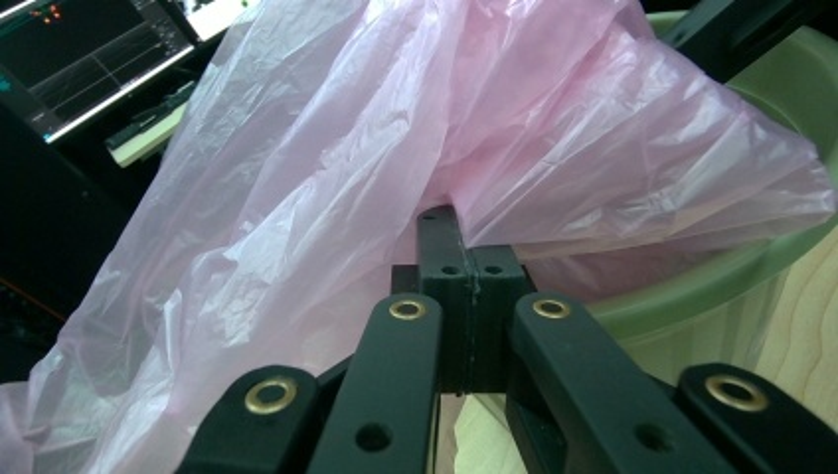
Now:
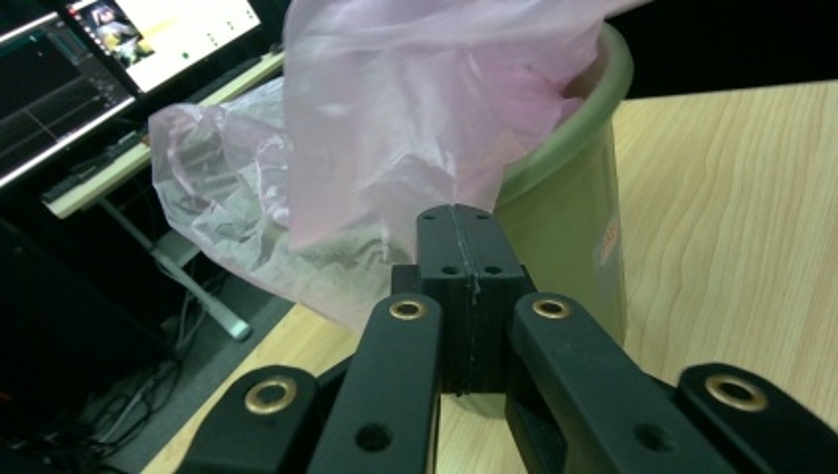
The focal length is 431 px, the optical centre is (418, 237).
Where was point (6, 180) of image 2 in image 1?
[74, 125]
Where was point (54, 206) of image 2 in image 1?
[117, 153]
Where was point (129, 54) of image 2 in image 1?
[190, 1]
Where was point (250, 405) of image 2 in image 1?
on the gripper
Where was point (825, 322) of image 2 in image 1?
out of view
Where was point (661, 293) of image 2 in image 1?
[792, 359]
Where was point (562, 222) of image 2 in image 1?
[739, 323]
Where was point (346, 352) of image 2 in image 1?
hidden
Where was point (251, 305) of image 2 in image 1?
hidden
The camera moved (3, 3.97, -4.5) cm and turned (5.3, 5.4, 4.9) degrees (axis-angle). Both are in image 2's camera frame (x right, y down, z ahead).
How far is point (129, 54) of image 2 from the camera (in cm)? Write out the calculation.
Same point in image 1: (190, 1)
Lens distortion: small
With the camera's turn undone = (190, 1) rotated by (-5.3, -5.4, -4.9) degrees = (128, 61)
Parallax in y = 61 − 54 = 7 px, too small to triangulate
Depth ≈ 157.6 cm
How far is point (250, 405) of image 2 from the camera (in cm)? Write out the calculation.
Same point in image 1: it moves with the camera, so can't triangulate
Depth ≈ 5.7 cm
